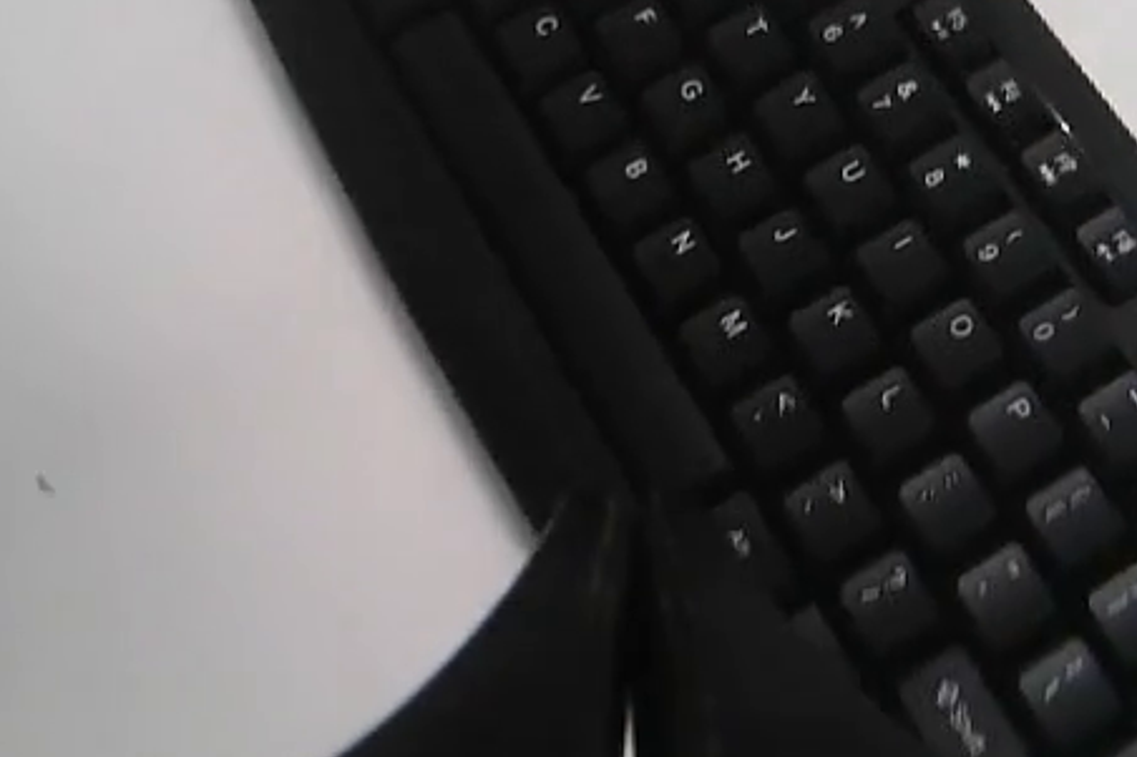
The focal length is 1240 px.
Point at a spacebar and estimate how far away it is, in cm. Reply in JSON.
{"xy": [587, 313], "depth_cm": 24.4}
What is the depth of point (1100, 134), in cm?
25.5
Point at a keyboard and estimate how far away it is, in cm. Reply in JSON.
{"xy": [755, 212], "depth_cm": 25.0}
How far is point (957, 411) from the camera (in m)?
0.239
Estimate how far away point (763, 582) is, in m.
0.230
